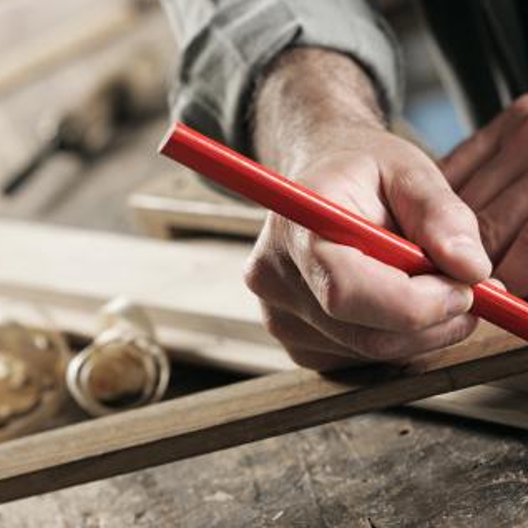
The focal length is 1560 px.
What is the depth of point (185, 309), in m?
0.715
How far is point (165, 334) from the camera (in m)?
0.717
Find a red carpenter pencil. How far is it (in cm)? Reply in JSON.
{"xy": [356, 233], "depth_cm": 53.4}
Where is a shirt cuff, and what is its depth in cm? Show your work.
Location: (266, 39)
Endpoints: (178, 83), (379, 17)
Span in pixels = √((379 − 178)² + (83 − 17)²) = 212 px
True span ≈ 9.7 cm
Distance = focal length × true span / span in pixels = 1560 × 9.7 / 212 = 71.4 cm
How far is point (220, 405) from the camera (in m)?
0.588
